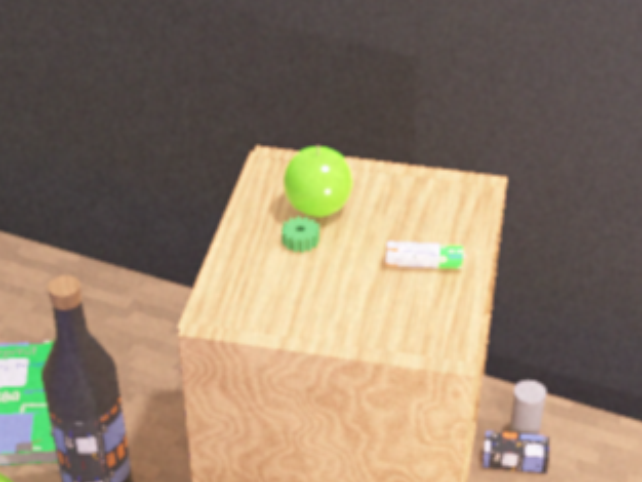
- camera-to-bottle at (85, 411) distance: 4.4 feet.
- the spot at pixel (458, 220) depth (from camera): 4.2 feet.
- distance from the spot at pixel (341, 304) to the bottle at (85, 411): 1.1 feet.
